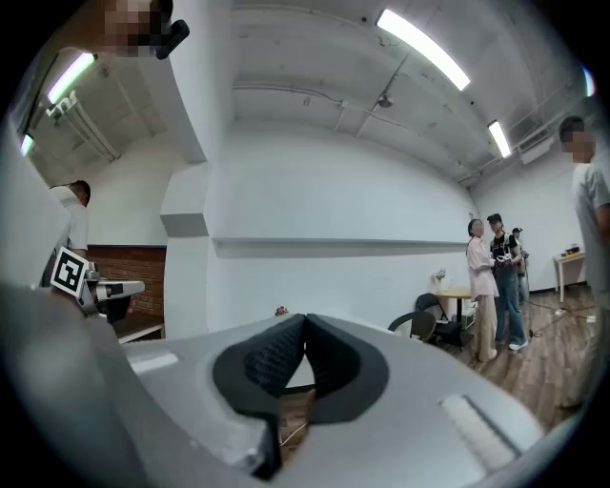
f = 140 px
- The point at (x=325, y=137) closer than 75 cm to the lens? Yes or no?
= no
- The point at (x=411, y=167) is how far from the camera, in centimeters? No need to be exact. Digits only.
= 197
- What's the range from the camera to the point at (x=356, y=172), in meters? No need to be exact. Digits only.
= 1.60
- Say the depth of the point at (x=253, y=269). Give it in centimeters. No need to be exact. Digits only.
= 125
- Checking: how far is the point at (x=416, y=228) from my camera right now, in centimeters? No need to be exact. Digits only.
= 161
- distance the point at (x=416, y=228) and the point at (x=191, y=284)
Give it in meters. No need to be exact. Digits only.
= 2.50
